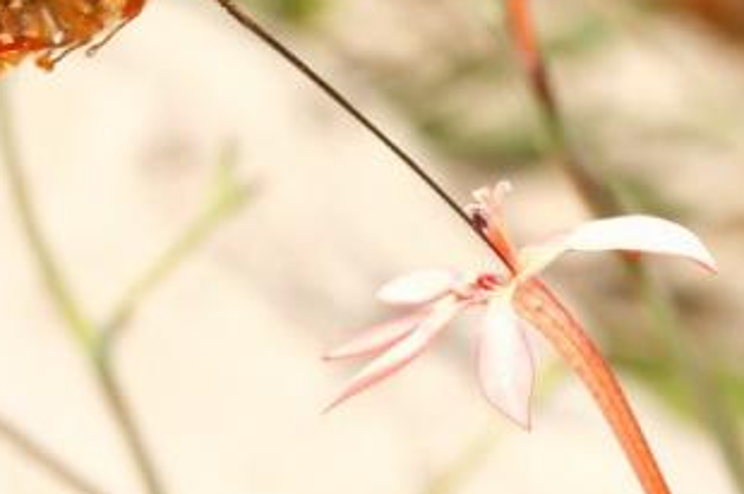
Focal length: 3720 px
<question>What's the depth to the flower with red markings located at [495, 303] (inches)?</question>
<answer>approximately 9.3 inches</answer>
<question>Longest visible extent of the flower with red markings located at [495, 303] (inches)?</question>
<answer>approximately 1.0 inches</answer>
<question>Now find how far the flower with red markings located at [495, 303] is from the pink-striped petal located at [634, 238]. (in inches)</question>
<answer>approximately 0.5 inches</answer>
